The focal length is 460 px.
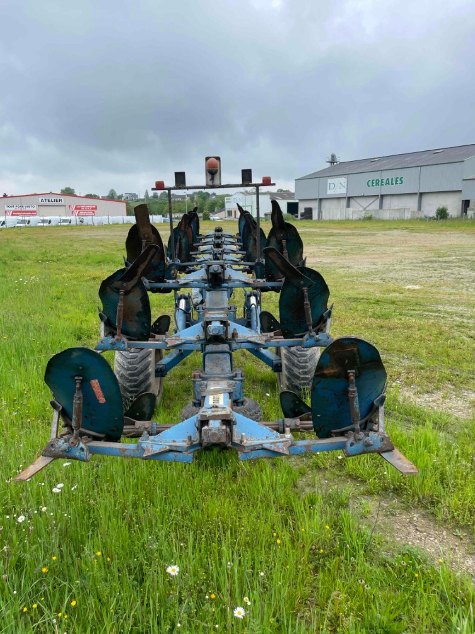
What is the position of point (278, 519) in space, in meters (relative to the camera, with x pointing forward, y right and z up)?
(2.71, 0.24, -1.18)

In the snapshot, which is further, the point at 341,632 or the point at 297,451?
the point at 297,451

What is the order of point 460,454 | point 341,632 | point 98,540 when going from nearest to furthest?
1. point 341,632
2. point 98,540
3. point 460,454

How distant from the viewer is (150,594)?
2.14 m

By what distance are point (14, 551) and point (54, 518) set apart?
0.31 meters

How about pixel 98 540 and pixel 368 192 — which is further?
pixel 368 192

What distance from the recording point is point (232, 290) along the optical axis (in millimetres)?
5734

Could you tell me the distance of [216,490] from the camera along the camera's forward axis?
2.99m

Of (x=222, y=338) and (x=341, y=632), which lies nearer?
(x=341, y=632)

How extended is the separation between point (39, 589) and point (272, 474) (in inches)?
60.5

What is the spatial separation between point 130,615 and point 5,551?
31.4 inches

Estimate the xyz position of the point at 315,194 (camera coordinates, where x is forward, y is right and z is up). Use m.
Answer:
(52.47, 8.86, 13.85)

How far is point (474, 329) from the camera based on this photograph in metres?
6.90

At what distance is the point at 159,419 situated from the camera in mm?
4062

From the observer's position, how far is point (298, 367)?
4.39 meters

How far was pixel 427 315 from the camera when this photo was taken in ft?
25.8

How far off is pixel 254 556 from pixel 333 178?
51110 mm

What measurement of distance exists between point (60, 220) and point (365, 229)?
3696 cm

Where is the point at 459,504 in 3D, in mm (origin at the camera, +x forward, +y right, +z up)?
(2826, 1356, -1143)

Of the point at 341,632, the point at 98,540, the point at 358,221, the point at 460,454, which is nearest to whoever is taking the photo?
the point at 341,632

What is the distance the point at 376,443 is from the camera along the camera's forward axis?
243cm

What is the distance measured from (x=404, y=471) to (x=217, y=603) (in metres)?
1.09

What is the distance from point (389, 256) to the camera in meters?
17.4
